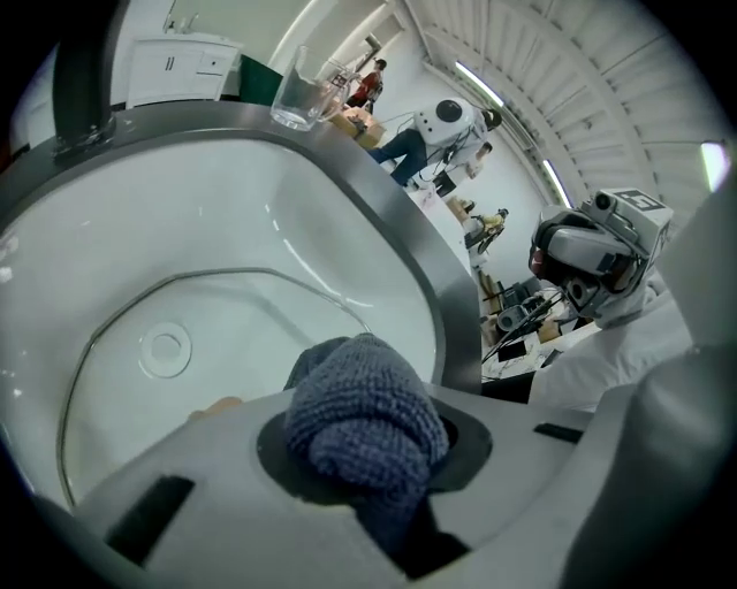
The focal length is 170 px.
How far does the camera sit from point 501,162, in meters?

about 2.769 m

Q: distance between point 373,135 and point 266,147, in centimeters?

about 302.0 cm

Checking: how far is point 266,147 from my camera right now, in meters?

about 0.150 m

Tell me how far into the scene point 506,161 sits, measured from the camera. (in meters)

about 2.710 m

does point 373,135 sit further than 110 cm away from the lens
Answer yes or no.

yes

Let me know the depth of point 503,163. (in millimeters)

about 2761 mm

